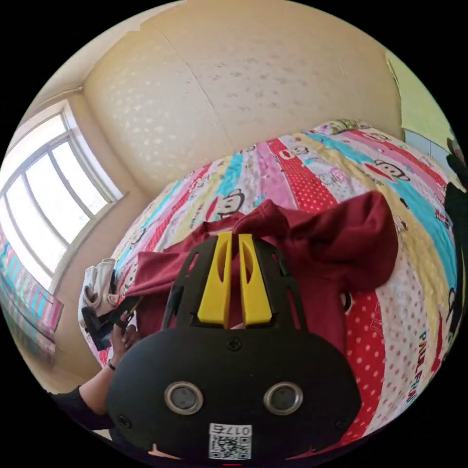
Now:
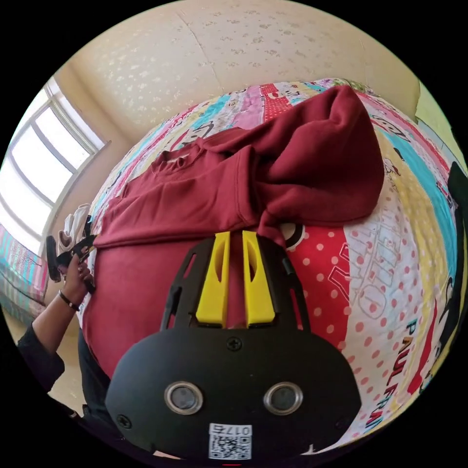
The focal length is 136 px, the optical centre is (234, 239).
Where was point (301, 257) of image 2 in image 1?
[353, 321]
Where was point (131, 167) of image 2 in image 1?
[160, 228]
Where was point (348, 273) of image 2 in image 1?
[381, 323]
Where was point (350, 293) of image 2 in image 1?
[383, 334]
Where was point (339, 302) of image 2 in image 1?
[378, 341]
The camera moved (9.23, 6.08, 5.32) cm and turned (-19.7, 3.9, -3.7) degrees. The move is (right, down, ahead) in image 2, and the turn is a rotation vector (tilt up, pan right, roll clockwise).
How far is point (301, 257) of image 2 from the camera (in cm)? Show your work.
In image 1: (353, 321)
Lens distortion: too large to triangulate
Depth by eye ≈ 12.2 cm
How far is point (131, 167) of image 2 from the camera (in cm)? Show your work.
In image 1: (160, 228)
Lens distortion: too large to triangulate
Depth by eye ≈ 50.8 cm
